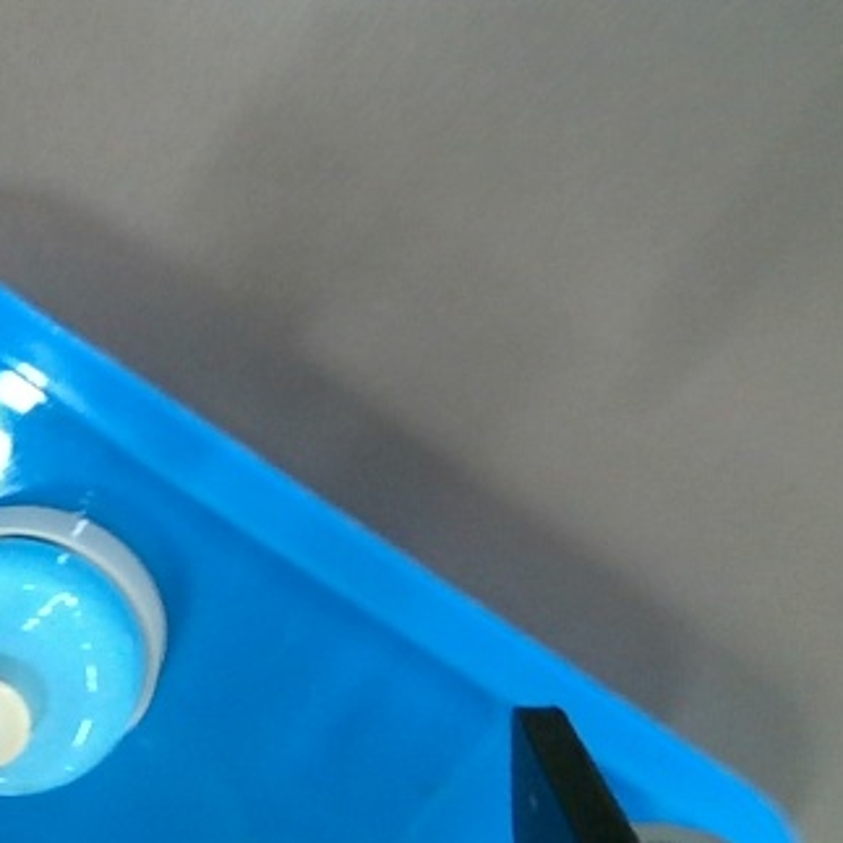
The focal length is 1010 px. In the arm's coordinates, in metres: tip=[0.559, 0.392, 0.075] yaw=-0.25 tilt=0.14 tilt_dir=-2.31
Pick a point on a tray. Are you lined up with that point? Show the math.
Tray: pixel (301, 518)
Going straight down, the gripper lands at: (253, 532)
Error right in the image: about 0.013 m
Error up in the image: about 0.017 m
Image right, in the arm's axes = (cos(yaw), sin(yaw)) = (cos(-0.25), sin(-0.25)) = (0.969, -0.247)
Image up, in the arm's axes = (-sin(yaw), cos(yaw)) = (0.247, 0.969)
Move = error right * image right + error up * image up = 0.013 * (0.969, -0.247) + 0.017 * (0.247, 0.969) = (0.017, 0.013) m
Goal = tip + move = (0.559, 0.392) + (0.017, 0.013) = (0.576, 0.405) m
Length of the move = sqrt(0.017^2 + 0.013^2) = 0.021 m
Lined up (within 0.02 m)? 0.021 >= 0.02, so no
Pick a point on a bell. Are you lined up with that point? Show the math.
Bell: pixel (19, 656)
Going straight down, the gripper lands at: (253, 532)
Error right in the image: about -0.046 m
Error up in the image: about -0.013 m
Image right, in the arm's axes = (cos(yaw), sin(yaw)) = (cos(-0.25), sin(-0.25)) = (0.969, -0.247)
Image up, in the arm's axes = (-sin(yaw), cos(yaw)) = (0.247, 0.969)
Move = error right * image right + error up * image up = -0.046 * (0.969, -0.247) + (-0.013) * (0.247, 0.969) = (-0.048, -0.001) m
Goal = tip + move = (0.559, 0.392) + (-0.048, -0.001) = (0.511, 0.391) m
Length of the move = sqrt((-0.048)^2 + (-0.001)^2) = 0.048 m
Lined up (within 0.02 m)? 0.048 >= 0.02, so no
